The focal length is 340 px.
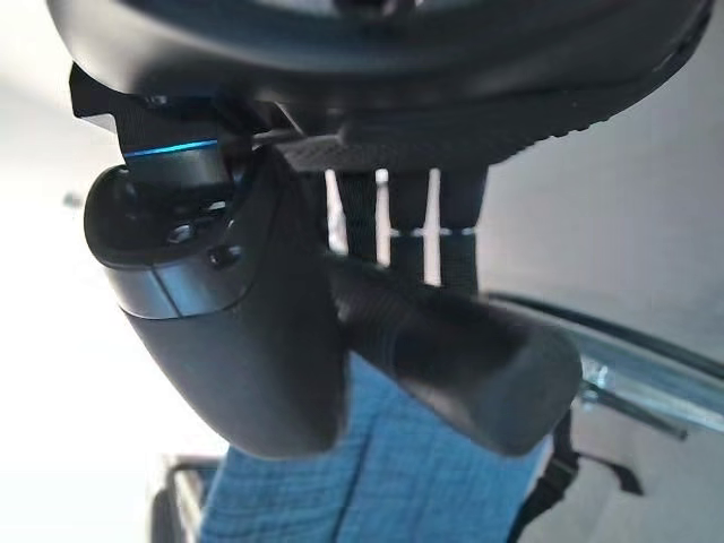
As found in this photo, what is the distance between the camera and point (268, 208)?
61 millimetres

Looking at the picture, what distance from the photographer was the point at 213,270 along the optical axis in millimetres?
56

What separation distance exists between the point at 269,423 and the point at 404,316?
0.043 m

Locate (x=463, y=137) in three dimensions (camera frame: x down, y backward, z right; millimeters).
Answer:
(-27, -64, 19)

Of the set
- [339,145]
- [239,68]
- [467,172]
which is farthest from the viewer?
[467,172]

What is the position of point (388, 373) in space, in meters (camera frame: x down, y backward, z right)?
(0.026, -0.095, 0.008)

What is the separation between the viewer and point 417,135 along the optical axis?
0.061 meters

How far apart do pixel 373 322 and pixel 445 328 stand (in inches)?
0.84

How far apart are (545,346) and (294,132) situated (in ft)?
0.226

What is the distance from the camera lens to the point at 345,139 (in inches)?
2.41

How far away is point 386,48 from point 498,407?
0.071m

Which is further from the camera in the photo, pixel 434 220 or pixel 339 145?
pixel 434 220

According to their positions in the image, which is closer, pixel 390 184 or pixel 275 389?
pixel 275 389

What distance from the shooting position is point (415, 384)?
8.8 cm

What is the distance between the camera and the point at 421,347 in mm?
88

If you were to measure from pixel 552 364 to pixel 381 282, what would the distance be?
0.162ft

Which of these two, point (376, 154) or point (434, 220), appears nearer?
point (376, 154)

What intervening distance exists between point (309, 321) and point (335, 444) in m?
0.040

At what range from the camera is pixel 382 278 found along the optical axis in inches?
4.15

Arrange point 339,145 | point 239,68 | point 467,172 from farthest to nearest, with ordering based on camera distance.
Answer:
point 467,172, point 339,145, point 239,68

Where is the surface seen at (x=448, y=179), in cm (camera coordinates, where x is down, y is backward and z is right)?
(-3.5, -11.6, 3.0)

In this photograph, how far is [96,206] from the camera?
0.061 meters

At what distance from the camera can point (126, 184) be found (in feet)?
0.204
